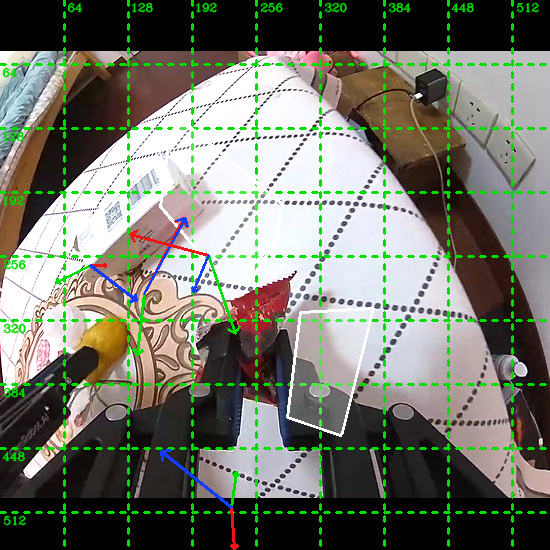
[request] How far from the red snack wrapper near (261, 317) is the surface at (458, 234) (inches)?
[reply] 23.5 inches.
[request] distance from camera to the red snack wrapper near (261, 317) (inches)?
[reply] 3.9 inches.
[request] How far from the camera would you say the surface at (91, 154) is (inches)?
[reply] 43.0 inches.
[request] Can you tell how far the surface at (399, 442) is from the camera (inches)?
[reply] 2.1 inches.
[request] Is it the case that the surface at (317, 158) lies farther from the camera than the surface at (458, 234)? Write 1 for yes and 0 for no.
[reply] 0
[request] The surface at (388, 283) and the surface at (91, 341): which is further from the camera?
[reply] The surface at (91, 341).
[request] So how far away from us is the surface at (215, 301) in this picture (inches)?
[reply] 6.4 inches.
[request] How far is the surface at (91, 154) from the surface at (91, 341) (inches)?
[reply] 55.8 inches.
